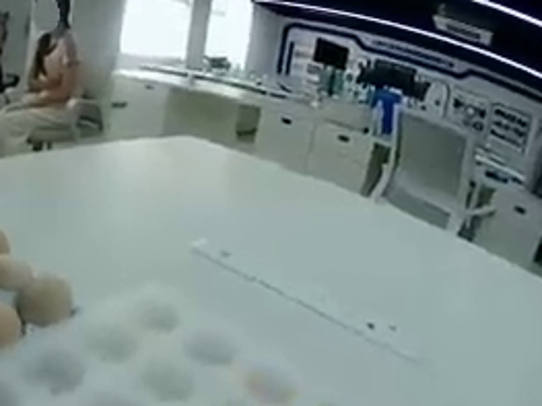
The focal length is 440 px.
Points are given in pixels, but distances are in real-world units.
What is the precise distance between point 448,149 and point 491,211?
433 millimetres

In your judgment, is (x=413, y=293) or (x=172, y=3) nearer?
(x=413, y=293)

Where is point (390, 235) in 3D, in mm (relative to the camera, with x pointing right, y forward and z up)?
(229, 798, -56)

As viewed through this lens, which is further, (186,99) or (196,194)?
(186,99)

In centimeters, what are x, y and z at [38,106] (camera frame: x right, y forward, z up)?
(-120.4, 203.8, 55.1)

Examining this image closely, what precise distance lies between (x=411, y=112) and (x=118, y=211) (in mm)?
1624

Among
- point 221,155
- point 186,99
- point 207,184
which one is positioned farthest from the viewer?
point 186,99

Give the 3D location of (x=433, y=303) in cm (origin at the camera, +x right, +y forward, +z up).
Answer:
(23.5, 56.7, -12.9)

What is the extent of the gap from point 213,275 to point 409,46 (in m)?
7.717

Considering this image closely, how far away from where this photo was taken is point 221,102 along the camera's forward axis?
3.721 m

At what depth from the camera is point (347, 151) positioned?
2635 millimetres

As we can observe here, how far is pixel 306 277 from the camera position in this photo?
53.6 centimetres

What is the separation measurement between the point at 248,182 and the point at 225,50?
6.421 m

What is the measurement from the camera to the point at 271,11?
7139mm

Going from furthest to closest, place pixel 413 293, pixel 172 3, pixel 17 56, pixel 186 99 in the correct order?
pixel 172 3
pixel 17 56
pixel 186 99
pixel 413 293

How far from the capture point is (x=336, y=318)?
0.460 metres

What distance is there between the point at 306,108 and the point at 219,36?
449.1 cm

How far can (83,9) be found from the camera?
3.747m

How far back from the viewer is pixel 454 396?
1.233 ft

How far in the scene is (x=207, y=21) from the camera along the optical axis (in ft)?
20.752

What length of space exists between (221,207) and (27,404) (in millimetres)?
516

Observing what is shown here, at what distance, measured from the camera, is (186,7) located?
600.2 centimetres

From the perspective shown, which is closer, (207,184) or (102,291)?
(102,291)
